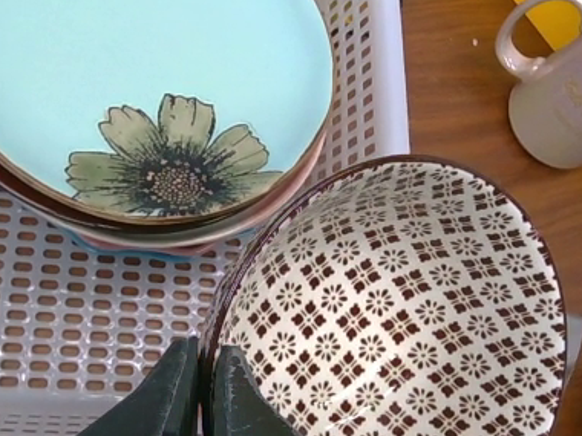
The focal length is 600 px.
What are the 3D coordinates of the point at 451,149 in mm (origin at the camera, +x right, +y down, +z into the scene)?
(122, -52, 475)

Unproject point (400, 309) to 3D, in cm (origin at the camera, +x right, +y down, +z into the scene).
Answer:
(3.7, 3.2, 20.6)

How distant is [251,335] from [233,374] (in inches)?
2.95

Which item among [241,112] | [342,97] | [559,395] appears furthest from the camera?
[342,97]

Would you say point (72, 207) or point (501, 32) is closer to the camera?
point (72, 207)

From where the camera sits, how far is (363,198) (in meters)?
0.173

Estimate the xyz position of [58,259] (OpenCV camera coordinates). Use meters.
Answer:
(-0.138, 0.025, 0.344)

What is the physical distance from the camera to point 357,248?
0.198 metres

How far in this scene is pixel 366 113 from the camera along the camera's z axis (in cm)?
34.7

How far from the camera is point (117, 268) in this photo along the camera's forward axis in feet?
1.161

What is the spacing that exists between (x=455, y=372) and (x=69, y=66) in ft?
0.730

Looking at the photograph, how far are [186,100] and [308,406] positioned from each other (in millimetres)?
175

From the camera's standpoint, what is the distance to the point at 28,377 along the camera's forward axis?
0.317 metres

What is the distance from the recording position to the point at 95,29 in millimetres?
298

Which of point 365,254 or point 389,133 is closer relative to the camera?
point 365,254

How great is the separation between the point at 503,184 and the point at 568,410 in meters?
0.174

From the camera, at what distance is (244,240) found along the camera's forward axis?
385mm

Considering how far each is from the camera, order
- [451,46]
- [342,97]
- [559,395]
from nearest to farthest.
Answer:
[559,395] < [342,97] < [451,46]

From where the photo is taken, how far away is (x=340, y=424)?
7.90 inches

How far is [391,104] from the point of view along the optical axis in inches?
13.15

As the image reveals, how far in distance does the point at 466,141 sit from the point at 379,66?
164mm

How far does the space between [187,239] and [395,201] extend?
13.8 cm

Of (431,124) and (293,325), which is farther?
(431,124)
